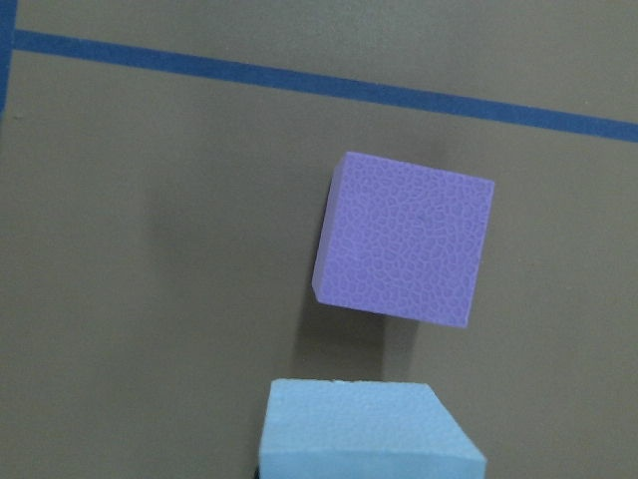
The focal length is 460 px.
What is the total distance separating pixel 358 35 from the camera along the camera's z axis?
23.5cm

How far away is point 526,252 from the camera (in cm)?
24.5

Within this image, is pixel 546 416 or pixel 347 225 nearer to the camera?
pixel 347 225

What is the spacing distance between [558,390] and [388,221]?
0.506 feet

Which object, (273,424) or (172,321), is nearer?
(273,424)

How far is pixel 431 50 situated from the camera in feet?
0.780

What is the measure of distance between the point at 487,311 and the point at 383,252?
9.9 cm

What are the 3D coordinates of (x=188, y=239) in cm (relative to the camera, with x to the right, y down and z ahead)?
(-6.6, 0.1, 23.4)

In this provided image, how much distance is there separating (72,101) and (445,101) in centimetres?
18.8

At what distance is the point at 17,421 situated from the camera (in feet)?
0.761

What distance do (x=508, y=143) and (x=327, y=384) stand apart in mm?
163

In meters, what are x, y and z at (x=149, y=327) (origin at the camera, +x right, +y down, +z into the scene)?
(-0.087, 0.046, 0.234)

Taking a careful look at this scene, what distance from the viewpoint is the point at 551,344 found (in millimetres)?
248

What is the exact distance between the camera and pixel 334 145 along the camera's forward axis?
9.30 inches

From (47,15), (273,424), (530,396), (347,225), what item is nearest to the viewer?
(273,424)

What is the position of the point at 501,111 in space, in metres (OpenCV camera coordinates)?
(0.096, -0.066, 0.241)

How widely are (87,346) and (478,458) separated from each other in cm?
19.5

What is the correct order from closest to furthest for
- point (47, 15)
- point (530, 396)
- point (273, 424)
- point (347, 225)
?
point (273, 424), point (347, 225), point (47, 15), point (530, 396)

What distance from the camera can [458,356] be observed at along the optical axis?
24.5 cm

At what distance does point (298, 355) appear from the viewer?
0.240 m

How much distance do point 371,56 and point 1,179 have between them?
0.639 ft

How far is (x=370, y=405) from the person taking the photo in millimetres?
145

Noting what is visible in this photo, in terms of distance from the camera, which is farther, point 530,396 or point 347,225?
point 530,396
